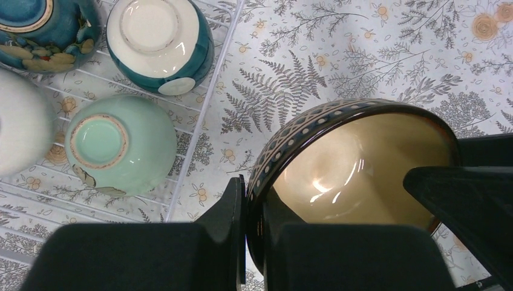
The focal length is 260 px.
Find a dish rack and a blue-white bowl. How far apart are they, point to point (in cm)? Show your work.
Dish rack: pixel (36, 206), depth ≈ 32.0 cm
Blue-white bowl: pixel (159, 33), depth ≈ 25.0 cm
Difference in the image plane ≈ 25.6 cm
Depth difference = 32.0 - 25.0 = 7.0 cm
Distance = sqrt(difference in the image plane^2 + depth difference^2) = sqrt(25.6^2 + 7.0^2) = 26.5 cm
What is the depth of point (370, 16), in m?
0.364
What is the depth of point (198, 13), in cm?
27.2
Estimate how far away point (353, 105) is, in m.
0.107
